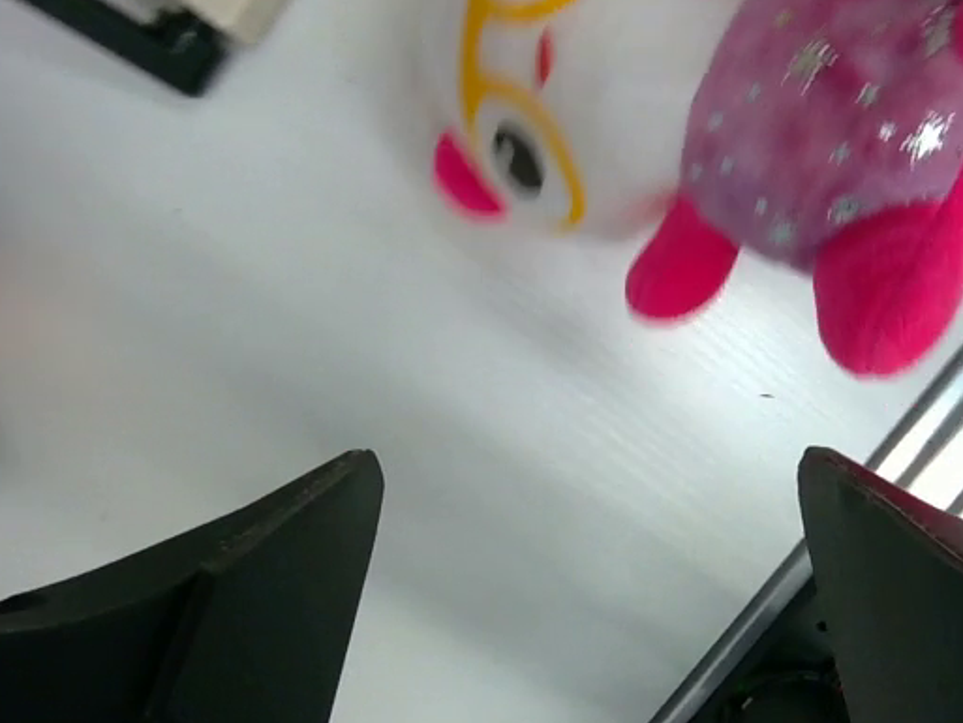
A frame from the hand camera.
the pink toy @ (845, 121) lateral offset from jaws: Right 2.4in.
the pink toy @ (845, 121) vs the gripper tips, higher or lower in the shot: Higher.
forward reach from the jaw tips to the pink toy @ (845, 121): 3.1in.
